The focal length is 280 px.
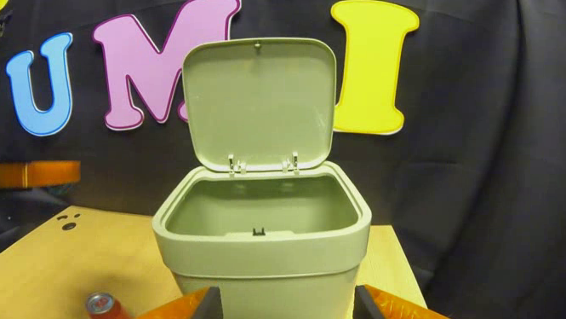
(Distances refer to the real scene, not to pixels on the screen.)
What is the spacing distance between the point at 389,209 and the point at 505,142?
35.8 centimetres

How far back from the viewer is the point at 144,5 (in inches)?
17.15

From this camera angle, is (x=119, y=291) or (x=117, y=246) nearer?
(x=119, y=291)

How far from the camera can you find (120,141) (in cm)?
59.8

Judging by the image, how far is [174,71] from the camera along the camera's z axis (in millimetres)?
507

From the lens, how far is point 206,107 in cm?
34.6

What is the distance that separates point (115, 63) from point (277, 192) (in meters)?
0.478

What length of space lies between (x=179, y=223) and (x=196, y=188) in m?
0.087

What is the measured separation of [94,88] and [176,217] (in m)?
0.491

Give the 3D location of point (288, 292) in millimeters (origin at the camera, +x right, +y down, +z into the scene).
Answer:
(5, 146, 238)

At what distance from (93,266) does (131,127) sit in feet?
1.321

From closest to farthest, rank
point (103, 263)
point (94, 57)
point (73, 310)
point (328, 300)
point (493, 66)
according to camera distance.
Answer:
point (328, 300), point (73, 310), point (493, 66), point (94, 57), point (103, 263)

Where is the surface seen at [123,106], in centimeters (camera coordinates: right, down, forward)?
(-36.3, -14.4, 54.4)

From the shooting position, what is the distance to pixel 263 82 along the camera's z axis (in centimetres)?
33.4

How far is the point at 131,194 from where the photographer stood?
28.20 inches

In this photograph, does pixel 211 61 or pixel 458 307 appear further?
pixel 458 307

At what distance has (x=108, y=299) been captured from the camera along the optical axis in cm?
29.7

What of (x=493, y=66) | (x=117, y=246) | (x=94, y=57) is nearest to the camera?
(x=493, y=66)

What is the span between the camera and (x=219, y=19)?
0.454 meters

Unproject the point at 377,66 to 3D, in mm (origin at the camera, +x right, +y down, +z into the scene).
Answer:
(178, -202, 476)

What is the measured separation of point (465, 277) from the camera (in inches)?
22.46

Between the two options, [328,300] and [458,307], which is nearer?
[328,300]

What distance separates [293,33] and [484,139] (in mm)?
500
